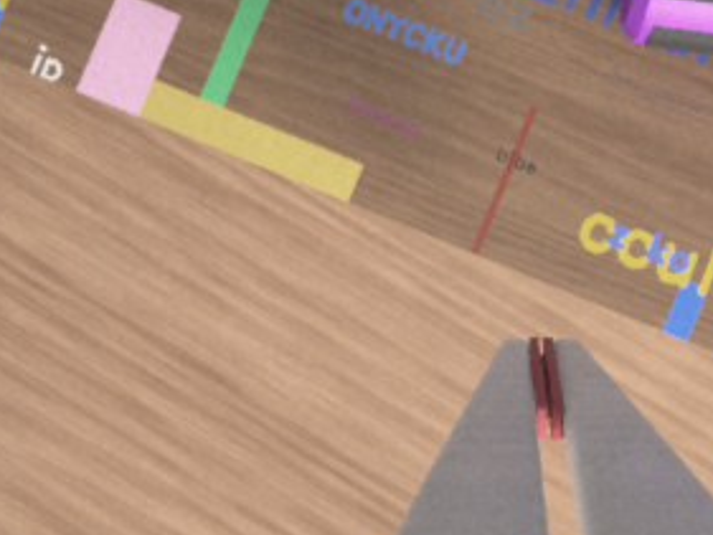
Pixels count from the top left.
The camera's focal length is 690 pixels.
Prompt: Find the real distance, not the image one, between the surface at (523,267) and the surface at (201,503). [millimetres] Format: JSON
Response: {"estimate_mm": 92}

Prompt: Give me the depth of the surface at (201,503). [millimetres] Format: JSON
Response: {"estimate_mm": 166}

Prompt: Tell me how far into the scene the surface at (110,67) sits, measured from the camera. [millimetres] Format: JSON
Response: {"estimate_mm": 174}

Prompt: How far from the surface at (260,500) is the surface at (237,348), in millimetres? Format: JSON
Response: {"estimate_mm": 35}

